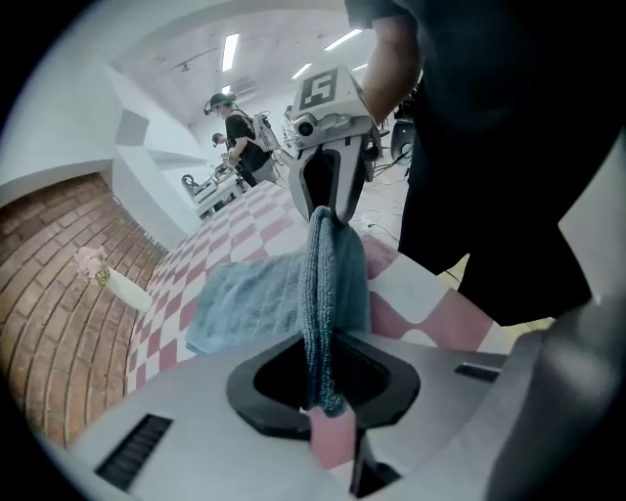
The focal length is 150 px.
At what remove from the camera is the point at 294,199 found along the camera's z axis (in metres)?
0.167

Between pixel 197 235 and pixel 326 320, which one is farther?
pixel 197 235

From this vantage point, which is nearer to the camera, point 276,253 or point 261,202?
point 276,253

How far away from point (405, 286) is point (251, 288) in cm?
21.0

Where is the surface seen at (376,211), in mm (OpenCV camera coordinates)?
(612, -433, 1425)

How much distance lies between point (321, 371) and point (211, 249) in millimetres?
461

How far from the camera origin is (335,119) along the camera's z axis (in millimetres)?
132

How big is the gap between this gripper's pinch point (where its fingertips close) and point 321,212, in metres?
0.093

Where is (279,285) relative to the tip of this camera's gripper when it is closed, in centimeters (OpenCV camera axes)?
(-6.0, -1.0, 9.0)

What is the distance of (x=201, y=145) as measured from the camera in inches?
129.55

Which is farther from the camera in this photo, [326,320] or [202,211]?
[202,211]

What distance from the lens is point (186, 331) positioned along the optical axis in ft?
0.713

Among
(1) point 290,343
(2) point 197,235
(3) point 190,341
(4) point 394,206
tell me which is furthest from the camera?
(4) point 394,206

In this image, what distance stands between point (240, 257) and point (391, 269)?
0.298 metres

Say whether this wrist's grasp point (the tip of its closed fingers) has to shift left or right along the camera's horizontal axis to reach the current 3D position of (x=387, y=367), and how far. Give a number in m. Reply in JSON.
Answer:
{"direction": "right", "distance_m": 0.023}

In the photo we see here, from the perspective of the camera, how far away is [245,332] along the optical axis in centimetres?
16.9

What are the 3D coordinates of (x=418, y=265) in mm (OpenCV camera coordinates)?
(130, 15, 168)

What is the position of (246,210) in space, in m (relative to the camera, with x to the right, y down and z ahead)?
(-0.251, -0.156, 0.496)

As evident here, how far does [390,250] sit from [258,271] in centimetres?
20.2

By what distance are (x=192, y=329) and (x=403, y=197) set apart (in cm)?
187.6

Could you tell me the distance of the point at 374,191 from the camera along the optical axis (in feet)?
5.536

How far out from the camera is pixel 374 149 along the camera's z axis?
0.505 feet

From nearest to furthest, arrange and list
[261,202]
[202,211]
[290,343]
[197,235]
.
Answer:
1. [290,343]
2. [261,202]
3. [197,235]
4. [202,211]

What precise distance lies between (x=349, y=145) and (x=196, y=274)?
453mm

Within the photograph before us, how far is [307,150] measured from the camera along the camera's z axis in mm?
168

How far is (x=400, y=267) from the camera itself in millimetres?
175

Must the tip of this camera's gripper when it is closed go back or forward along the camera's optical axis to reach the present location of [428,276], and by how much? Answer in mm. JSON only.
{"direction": "forward", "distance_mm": 44}
